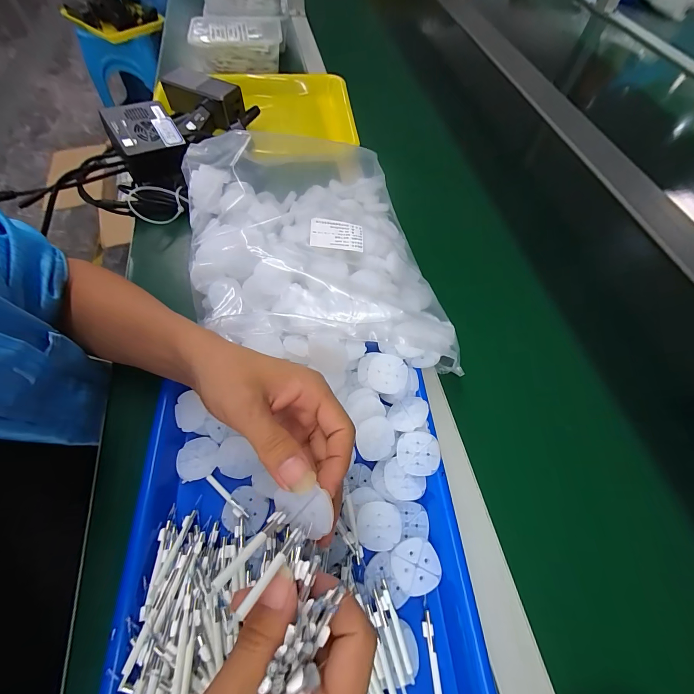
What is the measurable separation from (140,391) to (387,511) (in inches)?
10.23

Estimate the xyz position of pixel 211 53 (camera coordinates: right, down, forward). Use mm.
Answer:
(-259, -559, 609)

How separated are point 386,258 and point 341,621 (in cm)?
32.5

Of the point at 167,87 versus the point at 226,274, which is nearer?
the point at 226,274

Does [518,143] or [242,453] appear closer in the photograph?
[242,453]

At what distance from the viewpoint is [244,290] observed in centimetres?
32.6

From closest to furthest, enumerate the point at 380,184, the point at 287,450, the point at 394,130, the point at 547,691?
1. the point at 287,450
2. the point at 547,691
3. the point at 380,184
4. the point at 394,130

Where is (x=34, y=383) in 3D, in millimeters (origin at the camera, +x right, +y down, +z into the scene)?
(-212, 25, 216)

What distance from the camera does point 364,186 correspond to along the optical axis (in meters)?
0.459

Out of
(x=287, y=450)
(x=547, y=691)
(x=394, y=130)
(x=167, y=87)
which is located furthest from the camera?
(x=394, y=130)

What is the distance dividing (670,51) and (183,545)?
1.572 m

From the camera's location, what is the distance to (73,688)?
0.768 ft

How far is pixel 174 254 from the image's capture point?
0.450 meters

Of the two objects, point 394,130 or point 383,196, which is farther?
point 394,130

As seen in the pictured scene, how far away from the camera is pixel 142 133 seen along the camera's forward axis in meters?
0.412

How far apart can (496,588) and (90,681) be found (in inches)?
12.55

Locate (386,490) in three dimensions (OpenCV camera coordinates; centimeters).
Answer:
(3.4, 12.1, 27.0)

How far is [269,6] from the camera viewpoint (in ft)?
2.132

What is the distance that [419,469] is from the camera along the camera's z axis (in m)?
0.268

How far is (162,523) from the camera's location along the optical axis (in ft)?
0.841

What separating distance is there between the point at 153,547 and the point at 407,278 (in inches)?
13.46

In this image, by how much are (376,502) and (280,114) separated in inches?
28.64

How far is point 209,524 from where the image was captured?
259 millimetres
